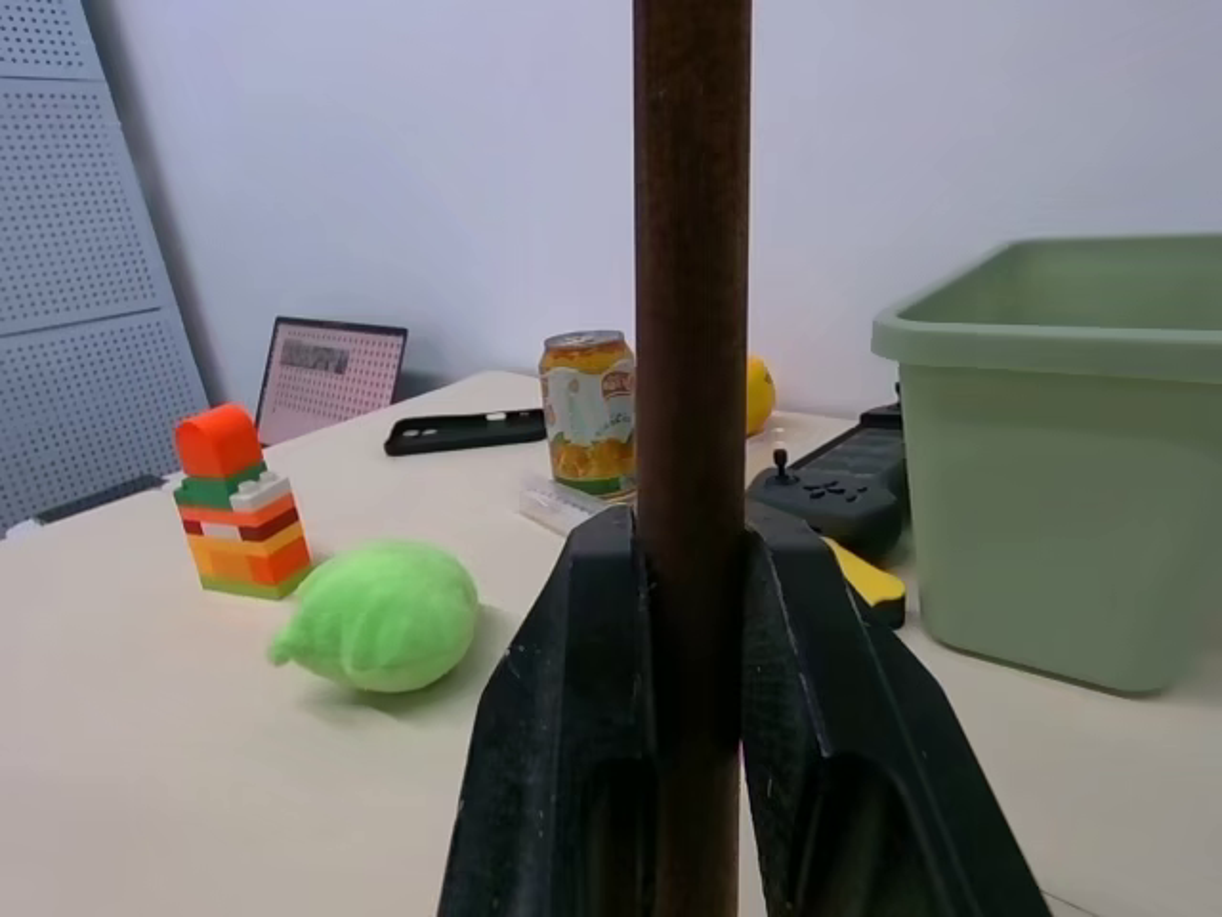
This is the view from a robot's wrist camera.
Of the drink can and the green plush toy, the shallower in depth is the green plush toy.
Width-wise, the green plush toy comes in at 8.0 centimetres.
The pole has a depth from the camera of 7.8 centimetres.
